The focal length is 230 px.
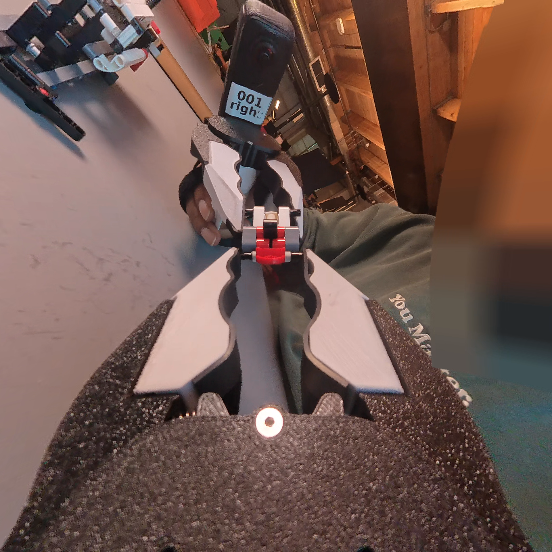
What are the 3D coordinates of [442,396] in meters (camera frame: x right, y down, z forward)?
(0.044, 0.032, 0.061)

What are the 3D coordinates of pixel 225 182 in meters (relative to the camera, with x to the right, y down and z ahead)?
(-0.035, -0.064, 0.158)

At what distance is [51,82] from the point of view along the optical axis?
0.170 meters

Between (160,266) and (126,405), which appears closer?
(126,405)

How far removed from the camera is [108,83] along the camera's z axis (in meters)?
0.262

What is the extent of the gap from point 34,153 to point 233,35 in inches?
180.62

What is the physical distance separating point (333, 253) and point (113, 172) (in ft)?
1.106

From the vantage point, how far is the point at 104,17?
16.9 centimetres

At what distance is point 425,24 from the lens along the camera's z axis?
2819 mm

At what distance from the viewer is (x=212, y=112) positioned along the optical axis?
1.789ft

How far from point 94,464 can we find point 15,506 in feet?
0.218

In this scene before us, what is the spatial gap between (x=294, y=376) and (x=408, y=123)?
15.326 feet

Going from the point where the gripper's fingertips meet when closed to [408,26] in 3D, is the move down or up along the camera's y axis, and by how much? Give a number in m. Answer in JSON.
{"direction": "up", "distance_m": 3.007}

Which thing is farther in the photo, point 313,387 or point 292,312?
point 292,312

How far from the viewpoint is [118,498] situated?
0.041 metres

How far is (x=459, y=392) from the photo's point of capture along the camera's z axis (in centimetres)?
21.7

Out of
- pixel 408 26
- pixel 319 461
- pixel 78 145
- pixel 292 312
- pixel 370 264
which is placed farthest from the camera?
pixel 408 26

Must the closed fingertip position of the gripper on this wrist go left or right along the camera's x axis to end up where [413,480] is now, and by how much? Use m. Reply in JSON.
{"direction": "right", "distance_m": 0.026}

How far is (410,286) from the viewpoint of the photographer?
11.71 inches

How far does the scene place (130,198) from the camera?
0.200 meters

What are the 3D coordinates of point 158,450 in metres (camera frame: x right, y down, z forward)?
(-0.024, 0.036, 0.048)

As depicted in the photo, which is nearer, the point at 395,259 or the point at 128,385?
the point at 128,385

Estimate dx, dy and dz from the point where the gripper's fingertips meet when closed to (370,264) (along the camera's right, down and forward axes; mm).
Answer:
(152, -4, 222)

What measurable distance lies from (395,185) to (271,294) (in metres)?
5.204

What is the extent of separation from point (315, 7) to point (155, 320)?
735.9cm

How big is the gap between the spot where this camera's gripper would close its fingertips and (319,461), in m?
0.118

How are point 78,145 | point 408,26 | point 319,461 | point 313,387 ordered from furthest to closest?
point 408,26
point 78,145
point 313,387
point 319,461
